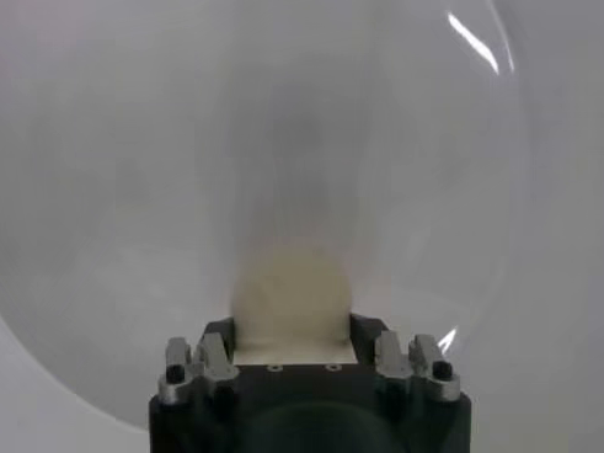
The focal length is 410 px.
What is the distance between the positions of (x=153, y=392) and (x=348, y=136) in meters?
0.185

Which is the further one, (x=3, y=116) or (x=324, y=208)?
(x=324, y=208)

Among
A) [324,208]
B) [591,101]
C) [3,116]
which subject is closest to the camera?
[3,116]

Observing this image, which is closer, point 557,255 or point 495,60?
point 495,60

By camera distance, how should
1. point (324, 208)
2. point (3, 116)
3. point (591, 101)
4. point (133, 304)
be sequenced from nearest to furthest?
point (3, 116) < point (133, 304) < point (324, 208) < point (591, 101)

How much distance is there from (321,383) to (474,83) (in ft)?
0.629

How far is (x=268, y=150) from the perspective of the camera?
0.233 metres

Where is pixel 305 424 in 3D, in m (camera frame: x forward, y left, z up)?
(0.130, -0.001, -0.064)

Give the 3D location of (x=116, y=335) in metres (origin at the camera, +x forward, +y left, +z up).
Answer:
(0.216, 0.103, -0.060)

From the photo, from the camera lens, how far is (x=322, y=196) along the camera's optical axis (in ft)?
0.806

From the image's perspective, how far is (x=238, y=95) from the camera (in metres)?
0.223

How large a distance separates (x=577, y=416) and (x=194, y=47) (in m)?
0.393

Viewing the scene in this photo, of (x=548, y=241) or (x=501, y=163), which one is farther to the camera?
(x=548, y=241)

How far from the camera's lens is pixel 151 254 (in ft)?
0.729

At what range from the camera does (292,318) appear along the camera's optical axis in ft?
0.739

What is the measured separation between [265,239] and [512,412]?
24.1 cm

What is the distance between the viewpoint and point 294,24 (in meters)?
0.223

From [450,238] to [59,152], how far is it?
231 millimetres

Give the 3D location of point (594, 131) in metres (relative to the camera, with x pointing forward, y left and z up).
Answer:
(0.295, -0.203, 0.066)

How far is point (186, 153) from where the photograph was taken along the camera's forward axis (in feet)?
0.723

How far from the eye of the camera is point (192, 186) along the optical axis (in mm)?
224

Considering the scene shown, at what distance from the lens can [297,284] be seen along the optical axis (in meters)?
0.229

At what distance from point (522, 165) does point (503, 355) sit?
14.2 centimetres
